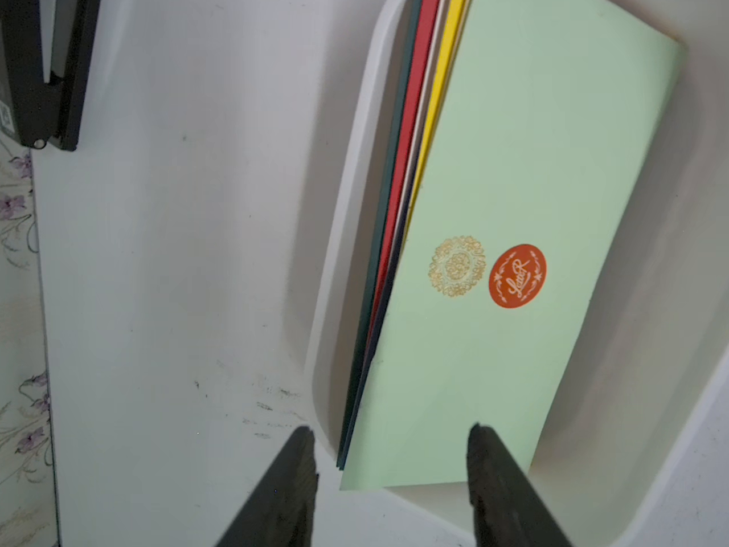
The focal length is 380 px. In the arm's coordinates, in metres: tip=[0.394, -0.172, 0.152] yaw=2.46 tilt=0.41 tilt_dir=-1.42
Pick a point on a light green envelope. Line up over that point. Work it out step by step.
Light green envelope: pixel (521, 176)
Where the gripper would land: (453, 319)
Error right in the picture ≈ 0.024 m
Error up in the picture ≈ 0.057 m
Picture right, in the arm's axes = (cos(yaw), sin(yaw)) = (cos(2.46), sin(2.46)) = (-0.777, 0.630)
Picture up, in the arm's axes = (-sin(yaw), cos(yaw)) = (-0.630, -0.777)
Move = error right × picture right + error up × picture up = 0.024 × (-0.777, 0.630) + 0.057 × (-0.630, -0.777) = (-0.055, -0.029) m
New position = tip + move = (0.394, -0.172) + (-0.055, -0.029) = (0.339, -0.201) m
Length of the move = √((-0.055)² + (-0.029)²) = 0.062 m
Already lined up (within 0.02 m)? 0.062 ≥ 0.02, so no
